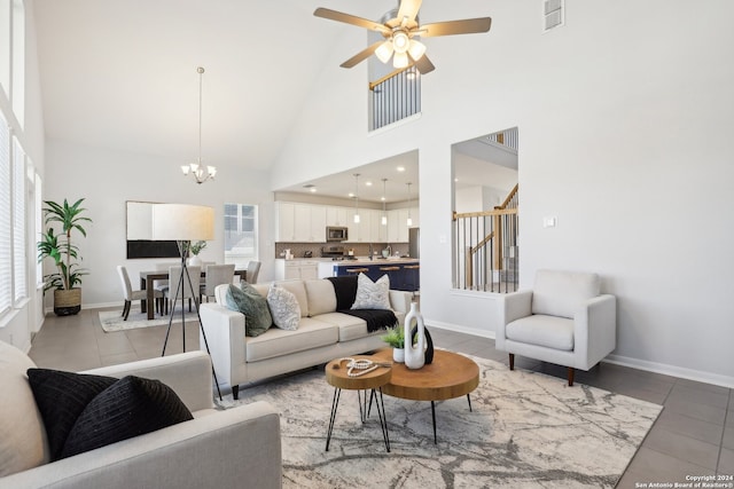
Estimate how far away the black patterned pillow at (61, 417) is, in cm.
115.1
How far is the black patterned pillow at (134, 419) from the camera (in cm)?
106.7
